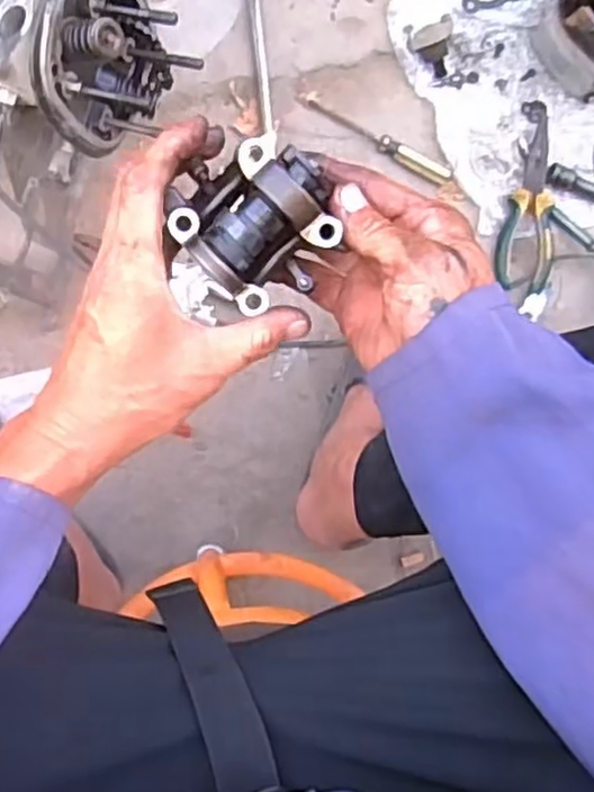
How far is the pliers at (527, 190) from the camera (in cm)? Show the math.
Edge pixels: (523, 104), (523, 301)
Real size across the line of sight ≈ 21.3 cm
Size in the image = 301 - 104 = 197 px
Focal length ≈ 770 px
Depth = focal length * real size / size in the image = 770 * 21.3 / 197 = 83.3 cm
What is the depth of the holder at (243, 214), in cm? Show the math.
Edge pixels: (253, 138), (253, 316)
Real size across the line of sight ≈ 8.9 cm
Size in the image = 316 - 138 = 178 px
Depth = focal length * real size / size in the image = 770 * 8.9 / 178 = 38.5 cm
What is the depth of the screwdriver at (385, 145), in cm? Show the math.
Edge pixels: (298, 98), (452, 182)
Real size across the line of sight ≈ 18.7 cm
Size in the image = sqrt((452 - 298)^2 + (182 - 98)^2) = 175 px
Depth = focal length * real size / size in the image = 770 * 18.7 / 175 = 82.3 cm
